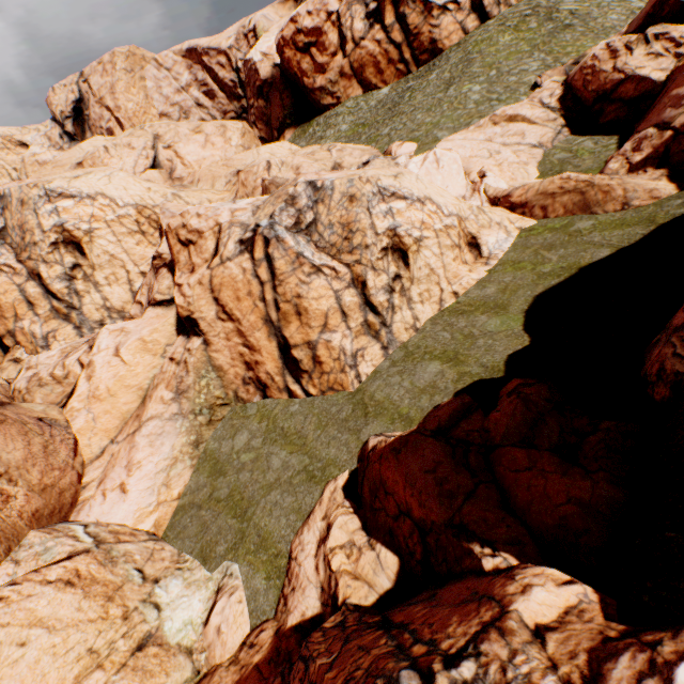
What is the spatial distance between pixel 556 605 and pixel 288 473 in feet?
31.8

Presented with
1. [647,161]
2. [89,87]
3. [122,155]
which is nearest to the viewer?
[647,161]

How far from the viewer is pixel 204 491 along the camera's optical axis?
14305 mm

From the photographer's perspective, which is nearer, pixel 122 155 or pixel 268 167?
pixel 268 167

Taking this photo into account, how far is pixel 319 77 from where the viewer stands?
153ft

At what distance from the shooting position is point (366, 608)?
7812 mm

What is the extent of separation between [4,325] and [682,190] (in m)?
42.3

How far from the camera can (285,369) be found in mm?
15828

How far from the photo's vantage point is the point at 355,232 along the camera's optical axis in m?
14.6

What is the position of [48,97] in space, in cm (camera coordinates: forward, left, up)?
(7469, 6407, 5333)

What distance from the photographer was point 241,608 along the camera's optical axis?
9.66m

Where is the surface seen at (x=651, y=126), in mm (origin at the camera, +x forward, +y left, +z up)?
(17172, -15535, 10813)

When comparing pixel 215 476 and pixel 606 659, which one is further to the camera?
pixel 215 476

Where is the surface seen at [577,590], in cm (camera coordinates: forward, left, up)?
(466, -321, -339)

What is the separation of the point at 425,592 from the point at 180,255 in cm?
1846

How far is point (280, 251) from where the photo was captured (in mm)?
14719

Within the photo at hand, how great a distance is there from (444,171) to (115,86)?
79.4 meters

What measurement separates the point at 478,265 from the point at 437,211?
3.50 m

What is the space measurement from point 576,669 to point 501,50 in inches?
1824

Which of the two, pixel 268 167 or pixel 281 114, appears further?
pixel 281 114

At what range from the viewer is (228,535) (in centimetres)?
1198

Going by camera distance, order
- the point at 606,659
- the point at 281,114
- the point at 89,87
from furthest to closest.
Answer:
1. the point at 89,87
2. the point at 281,114
3. the point at 606,659

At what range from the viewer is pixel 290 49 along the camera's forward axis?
46.1 metres
